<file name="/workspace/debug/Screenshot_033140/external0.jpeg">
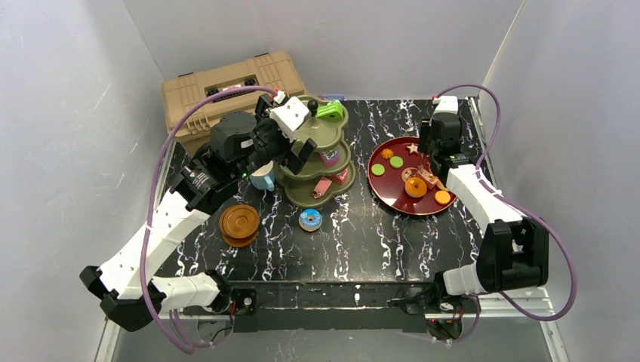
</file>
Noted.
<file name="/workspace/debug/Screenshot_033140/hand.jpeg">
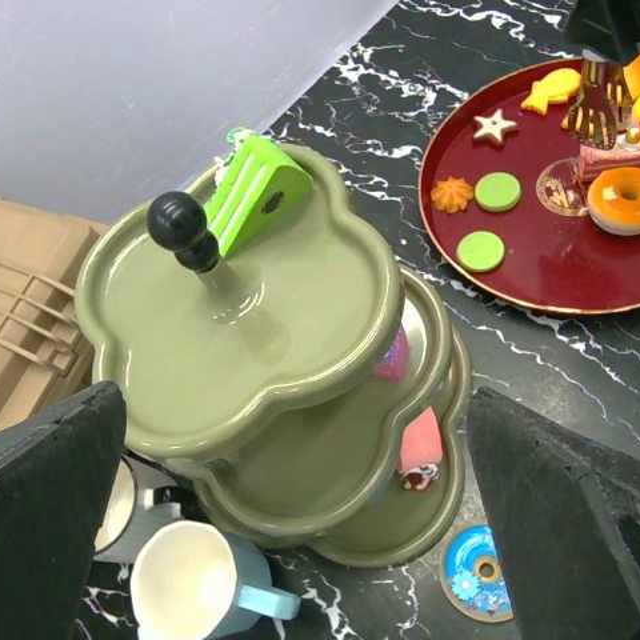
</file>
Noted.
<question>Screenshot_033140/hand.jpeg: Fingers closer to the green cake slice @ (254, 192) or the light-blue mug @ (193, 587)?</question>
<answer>green cake slice</answer>
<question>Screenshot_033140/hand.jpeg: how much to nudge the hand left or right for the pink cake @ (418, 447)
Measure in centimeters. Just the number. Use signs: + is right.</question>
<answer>9.4</answer>
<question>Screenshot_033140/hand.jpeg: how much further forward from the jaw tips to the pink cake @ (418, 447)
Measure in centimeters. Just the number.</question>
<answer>13.5</answer>
